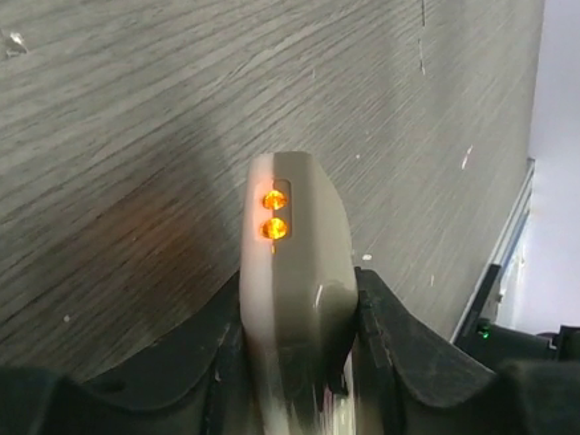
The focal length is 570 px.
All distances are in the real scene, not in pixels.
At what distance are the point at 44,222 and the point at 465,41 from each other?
0.950ft

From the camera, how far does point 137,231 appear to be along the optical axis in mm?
127

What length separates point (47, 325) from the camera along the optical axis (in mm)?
111

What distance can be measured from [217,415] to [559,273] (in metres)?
0.772

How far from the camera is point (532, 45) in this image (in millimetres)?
543

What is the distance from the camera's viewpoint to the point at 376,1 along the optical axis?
0.700ft

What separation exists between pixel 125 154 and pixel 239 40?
4.6 centimetres

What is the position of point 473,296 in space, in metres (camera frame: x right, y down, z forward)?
(0.160, 0.069, 0.495)

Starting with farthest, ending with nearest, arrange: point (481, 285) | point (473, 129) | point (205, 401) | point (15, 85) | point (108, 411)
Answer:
point (481, 285)
point (473, 129)
point (15, 85)
point (205, 401)
point (108, 411)

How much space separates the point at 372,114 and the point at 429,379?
0.168 meters

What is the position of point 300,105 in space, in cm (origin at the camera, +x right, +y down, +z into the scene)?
(0.4, -3.5, 17.8)

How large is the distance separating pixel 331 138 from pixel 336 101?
0.013 m

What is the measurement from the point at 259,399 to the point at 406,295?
219 mm

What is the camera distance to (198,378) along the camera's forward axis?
0.252 ft

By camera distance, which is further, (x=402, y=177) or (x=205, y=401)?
(x=402, y=177)

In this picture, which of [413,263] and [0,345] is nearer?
[0,345]

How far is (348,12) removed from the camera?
0.640 feet

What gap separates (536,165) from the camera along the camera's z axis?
0.692 m

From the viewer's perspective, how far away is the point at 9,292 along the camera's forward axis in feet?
0.336

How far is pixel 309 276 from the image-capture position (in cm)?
10.3

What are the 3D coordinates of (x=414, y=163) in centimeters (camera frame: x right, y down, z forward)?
(6.4, -2.7, 29.0)

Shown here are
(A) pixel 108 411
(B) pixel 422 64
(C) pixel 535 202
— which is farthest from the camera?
(C) pixel 535 202

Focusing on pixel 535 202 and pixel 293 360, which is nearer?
pixel 293 360
